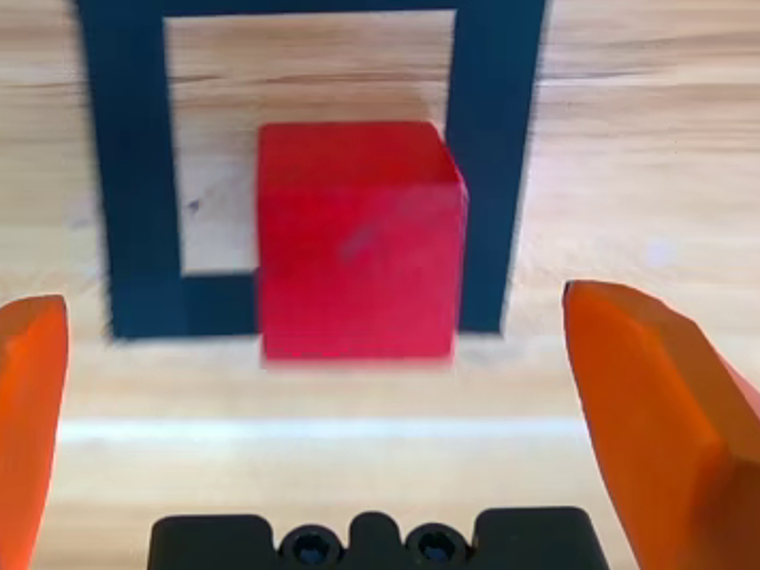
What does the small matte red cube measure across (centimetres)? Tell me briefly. Around 3.9 cm, I'd say.
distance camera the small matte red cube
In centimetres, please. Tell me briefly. Roughly 15.7 cm.
